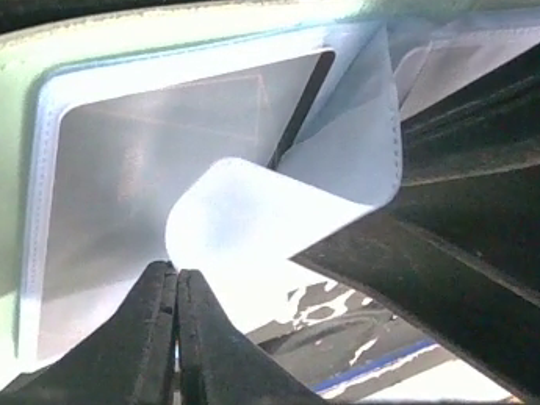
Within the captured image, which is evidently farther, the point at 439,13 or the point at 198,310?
the point at 439,13

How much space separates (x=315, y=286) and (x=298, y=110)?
0.11 metres

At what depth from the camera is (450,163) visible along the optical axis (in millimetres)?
117

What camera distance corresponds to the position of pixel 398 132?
0.410 ft

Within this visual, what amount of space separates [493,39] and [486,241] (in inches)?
1.88

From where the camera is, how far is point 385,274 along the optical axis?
145 millimetres

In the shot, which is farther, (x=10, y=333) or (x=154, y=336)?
(x=10, y=333)

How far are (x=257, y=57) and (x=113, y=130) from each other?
2.8cm

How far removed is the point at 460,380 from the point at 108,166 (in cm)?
44.2

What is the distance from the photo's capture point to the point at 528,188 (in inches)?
4.69

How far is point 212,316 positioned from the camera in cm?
11.0

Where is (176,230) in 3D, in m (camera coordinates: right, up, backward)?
(-0.021, -0.006, -0.146)

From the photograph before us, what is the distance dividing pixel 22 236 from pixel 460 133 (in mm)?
82

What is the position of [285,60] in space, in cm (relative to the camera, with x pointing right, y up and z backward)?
(0.2, 2.6, -12.3)

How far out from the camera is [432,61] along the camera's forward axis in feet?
0.47

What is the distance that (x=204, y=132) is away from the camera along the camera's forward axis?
0.13 m

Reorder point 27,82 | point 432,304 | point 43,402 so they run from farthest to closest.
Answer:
point 432,304 > point 27,82 > point 43,402

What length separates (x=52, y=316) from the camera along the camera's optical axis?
15.5cm

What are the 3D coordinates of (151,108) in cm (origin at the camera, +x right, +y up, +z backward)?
(-2.1, 1.6, -11.6)

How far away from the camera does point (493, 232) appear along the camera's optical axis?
0.412 ft

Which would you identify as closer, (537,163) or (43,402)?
(43,402)

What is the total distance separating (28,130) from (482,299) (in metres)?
0.09

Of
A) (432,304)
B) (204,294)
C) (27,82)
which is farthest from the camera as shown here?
(432,304)
